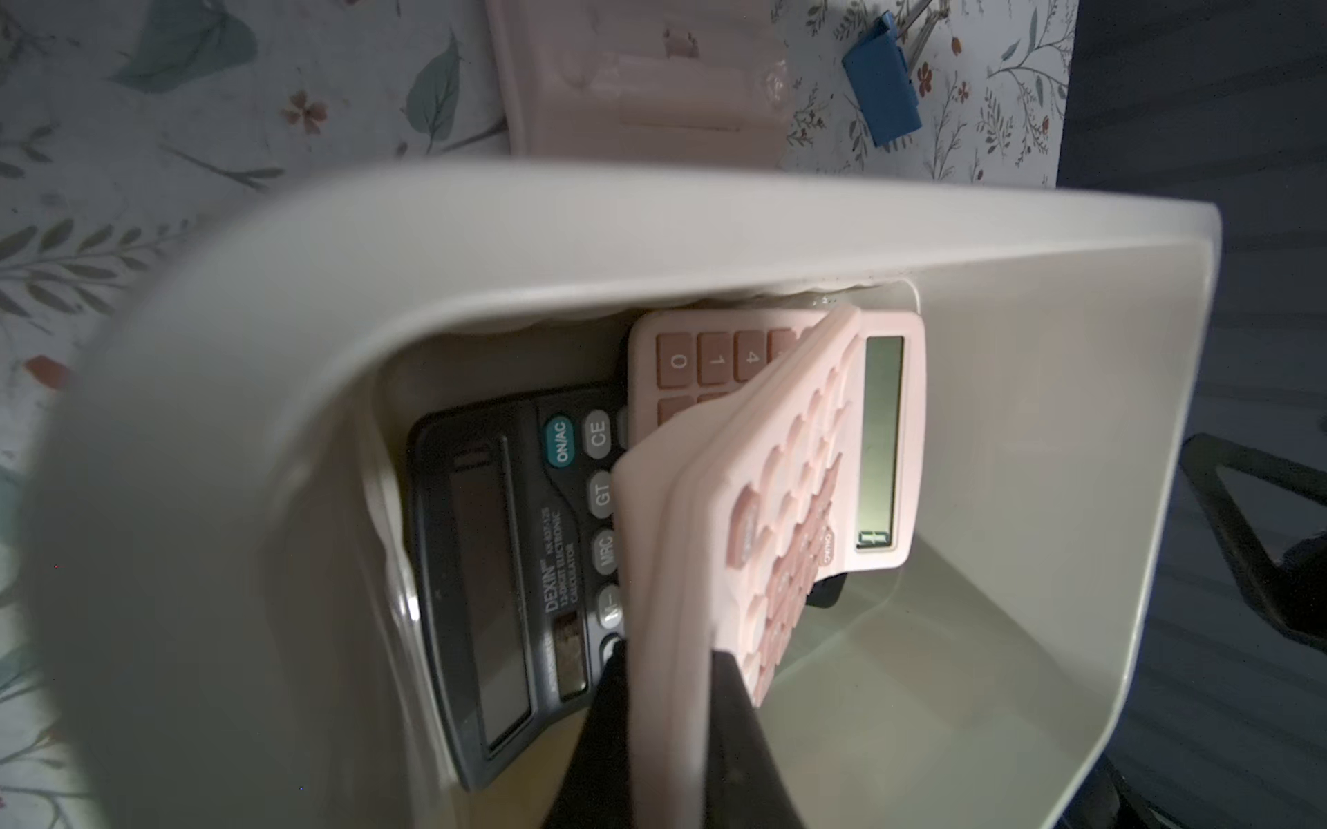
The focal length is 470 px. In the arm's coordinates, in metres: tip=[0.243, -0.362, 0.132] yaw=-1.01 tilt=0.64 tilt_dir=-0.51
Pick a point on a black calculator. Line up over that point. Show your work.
Black calculator: at (513, 542)
Spot straight below the gripper: (536, 535)
Gap right in the picture ≈ -0.009 m
Gap up in the picture ≈ -0.001 m
Picture right, in the arm's axes = (cos(yaw), sin(yaw)) = (cos(-1.01), sin(-1.01)) = (0.532, -0.847)
Picture up, in the arm's axes = (-sin(yaw), cos(yaw)) = (0.847, 0.532)
Move = gap right × picture right + gap up × picture up = -0.009 × (0.532, -0.847) + (-0.001) × (0.847, 0.532) = (-0.006, 0.007) m
Goal = tip + move = (0.243, -0.362) + (-0.006, 0.007) = (0.237, -0.355) m
Distance to move = √((-0.006)² + 0.007²) = 0.009 m
Lined up before moving (within 0.02 m)? 0.009 < 0.02, so yes
